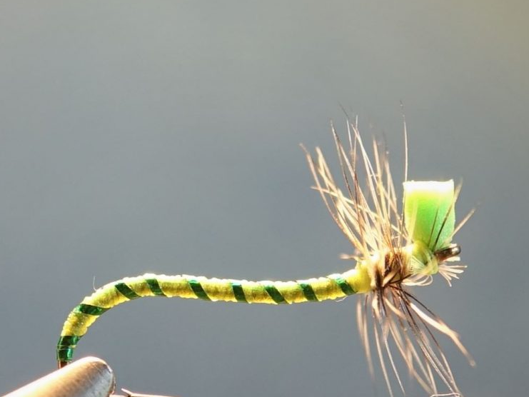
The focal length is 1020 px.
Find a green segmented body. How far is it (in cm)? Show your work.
Pixel: (205, 291)
Endpoints: (71, 312), (368, 276)
Size in the image = √((368 − 71)² + (312 − 276)²) = 299 px
Actual size ≈ 1.0 cm
Depth = focal length × actual size / size in the image = 1020 × 1.0 / 299 = 3.4 cm
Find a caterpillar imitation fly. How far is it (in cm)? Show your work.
Pixel: (370, 276)
Endpoints: (66, 318), (457, 256)
Size in the image = √((457 − 66)² + (318 − 256)²) = 396 px
Actual size ≈ 1.4 cm
Depth = focal length × actual size / size in the image = 1020 × 1.4 / 396 = 3.6 cm
